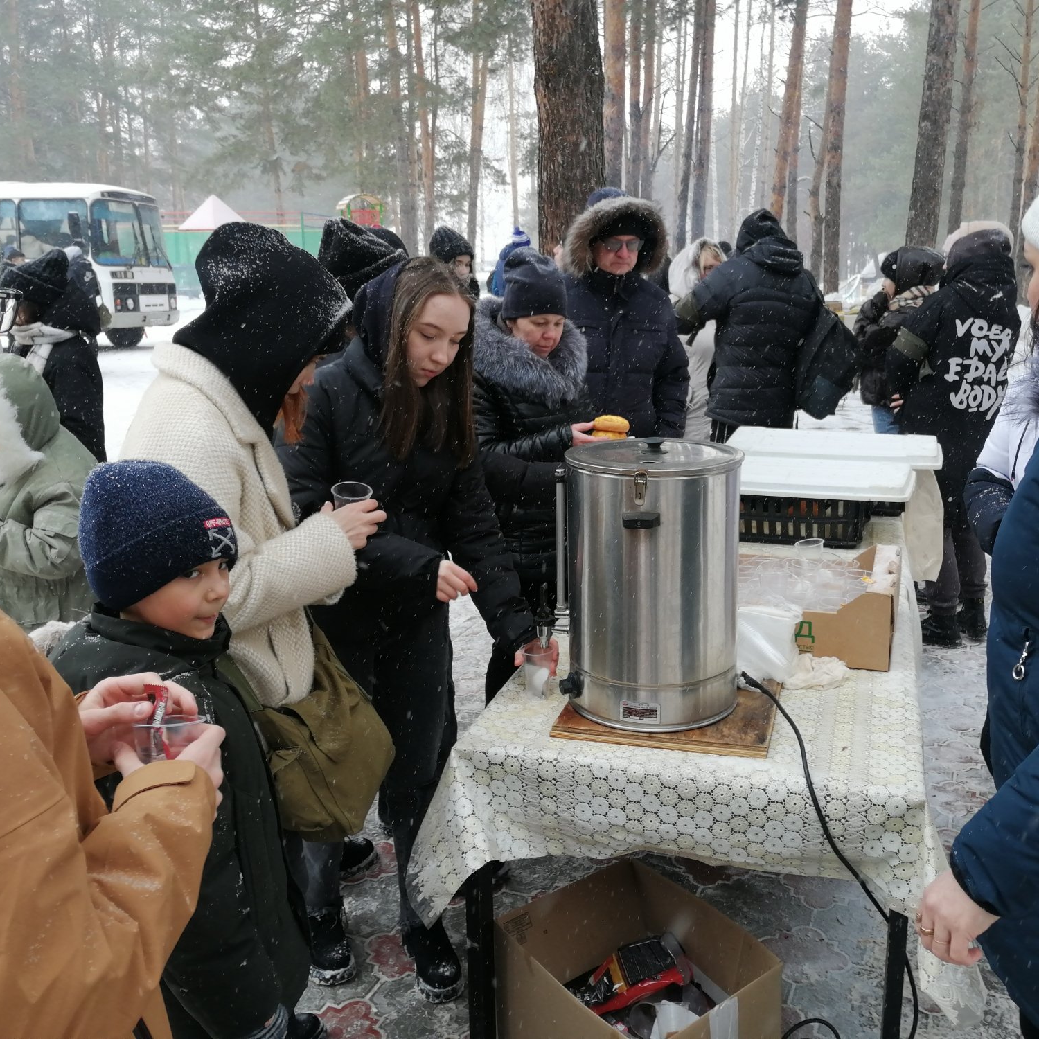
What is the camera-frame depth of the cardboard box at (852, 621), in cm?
219.3
